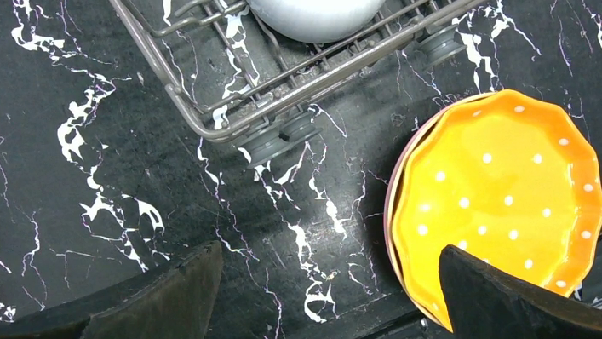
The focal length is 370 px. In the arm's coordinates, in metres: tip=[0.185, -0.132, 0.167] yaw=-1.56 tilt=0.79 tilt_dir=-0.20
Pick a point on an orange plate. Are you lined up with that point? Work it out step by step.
Orange plate: pixel (502, 198)
Where the gripper would land if lowered vertically: (292, 209)
Offset right in the image ≈ 0.170 m
Offset up in the image ≈ 0.008 m
Image right, in the arm's axes = (cos(yaw), sin(yaw)) = (cos(-1.56), sin(-1.56)) = (0.011, -1.000)
Image up, in the arm's axes = (-sin(yaw), cos(yaw)) = (1.000, 0.011)
Move = offset right × image right + offset up × image up = 0.170 × (0.011, -1.000) + 0.008 × (1.000, 0.011) = (0.010, -0.170) m
New position = tip + move = (0.185, -0.132) + (0.010, -0.170) = (0.195, -0.302) m
Distance to move = √(0.010² + (-0.170)²) = 0.170 m
Lined up (within 0.02 m)? 0.170 ≥ 0.02, so no
